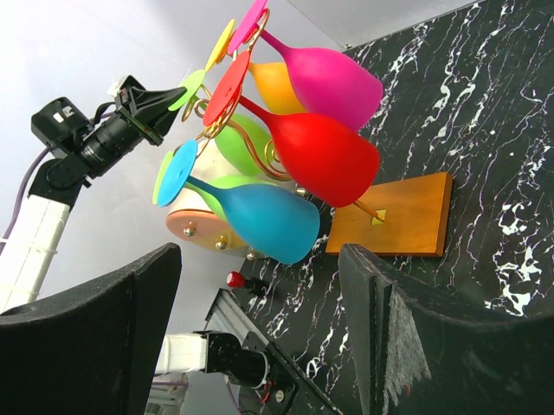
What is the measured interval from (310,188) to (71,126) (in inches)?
14.68

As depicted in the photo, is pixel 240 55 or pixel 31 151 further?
pixel 31 151

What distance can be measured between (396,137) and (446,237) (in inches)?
8.98

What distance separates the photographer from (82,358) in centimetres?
7.0

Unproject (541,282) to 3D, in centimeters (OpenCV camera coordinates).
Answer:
(27.3, 7.4, 34.8)

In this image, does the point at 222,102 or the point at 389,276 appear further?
the point at 222,102

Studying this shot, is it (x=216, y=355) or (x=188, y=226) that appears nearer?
(x=216, y=355)

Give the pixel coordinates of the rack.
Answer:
(275, 155)

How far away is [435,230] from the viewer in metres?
0.447

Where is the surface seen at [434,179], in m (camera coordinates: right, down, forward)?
(0.222, -0.045, 0.481)

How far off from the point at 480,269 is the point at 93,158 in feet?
1.801

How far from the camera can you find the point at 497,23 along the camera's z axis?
52.8 cm

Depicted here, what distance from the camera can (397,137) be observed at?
605 mm

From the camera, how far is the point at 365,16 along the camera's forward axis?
2.545 ft

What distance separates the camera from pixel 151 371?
111 mm

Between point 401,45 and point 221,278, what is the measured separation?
2.282 ft

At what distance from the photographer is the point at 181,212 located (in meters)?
0.618

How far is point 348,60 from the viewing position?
1.237 feet
